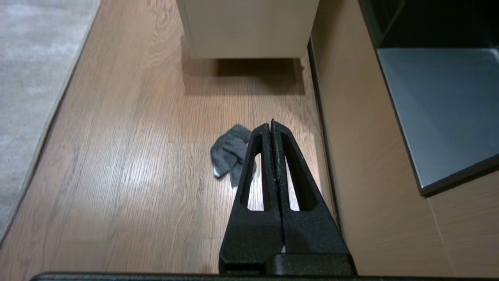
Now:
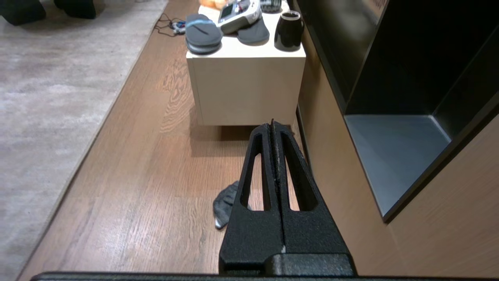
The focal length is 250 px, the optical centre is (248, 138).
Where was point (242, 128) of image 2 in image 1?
[243, 62]
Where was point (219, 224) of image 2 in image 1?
[218, 174]
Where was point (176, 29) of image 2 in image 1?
out of view
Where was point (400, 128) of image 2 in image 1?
[449, 68]
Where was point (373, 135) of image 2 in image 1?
[414, 76]
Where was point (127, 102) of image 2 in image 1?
[105, 28]
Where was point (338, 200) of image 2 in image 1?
[356, 154]
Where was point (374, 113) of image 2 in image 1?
[417, 46]
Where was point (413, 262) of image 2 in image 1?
[462, 252]
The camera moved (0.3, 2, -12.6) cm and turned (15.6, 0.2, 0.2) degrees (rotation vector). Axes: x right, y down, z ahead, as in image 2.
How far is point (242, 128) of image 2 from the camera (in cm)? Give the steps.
In image 1: (243, 62)
Lens distortion: small
With the camera's turn undone = (243, 62) rotated by (-15.6, -0.2, -0.2) degrees = (242, 132)
Disparity in y = 132 − 128 = 4 px, too small to triangulate
Depth by eye ≈ 114.8 cm
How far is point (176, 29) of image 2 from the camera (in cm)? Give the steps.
In image 1: out of view, so can't triangulate
Depth by eye ≈ 179.5 cm
